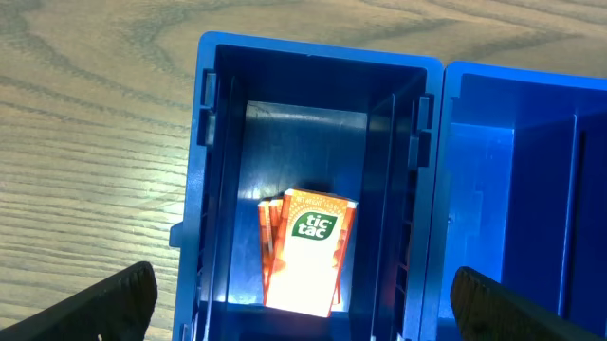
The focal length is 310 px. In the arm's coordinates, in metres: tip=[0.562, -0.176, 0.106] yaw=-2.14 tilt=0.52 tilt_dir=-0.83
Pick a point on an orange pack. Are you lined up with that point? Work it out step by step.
Orange pack: pixel (317, 214)
Going straight down, the gripper lands at: (288, 247)
Error right in the image ≈ 0.013 m
Error up in the image ≈ 0.017 m
Image right, in the arm's axes = (cos(yaw), sin(yaw)) = (cos(-2.14), sin(-2.14)) = (-0.539, -0.842)
Image up, in the arm's axes = (-sin(yaw), cos(yaw)) = (0.842, -0.539)
Move = error right × image right + error up × image up = 0.013 × (-0.539, -0.842) + 0.017 × (0.842, -0.539) = (0.007, -0.020) m
New position = tip + move = (0.562, -0.176) + (0.007, -0.020) = (0.569, -0.196) m
Distance to move = √(0.007² + (-0.020)²) = 0.021 m
Lined up (within 0.02 m)? 0.021 ≥ 0.02, so no
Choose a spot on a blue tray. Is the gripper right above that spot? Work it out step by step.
Blue tray: pixel (472, 178)
Going straight down, the gripper lands at: (288, 247)
Error right in the image ≈ 0.122 m
Error up in the image ≈ 0.037 m
Image right, in the arm's axes = (cos(yaw), sin(yaw)) = (cos(-2.14), sin(-2.14)) = (-0.539, -0.842)
Image up, in the arm's axes = (-sin(yaw), cos(yaw)) = (0.842, -0.539)
Move = error right × image right + error up × image up = 0.122 × (-0.539, -0.842) + 0.037 × (0.842, -0.539) = (-0.035, -0.123) m
New position = tip + move = (0.562, -0.176) + (-0.035, -0.123) = (0.527, -0.299) m
Distance to move = √((-0.035)² + (-0.123)²) = 0.128 m
Lined up (within 0.02 m)? 0.128 ≥ 0.02, so no
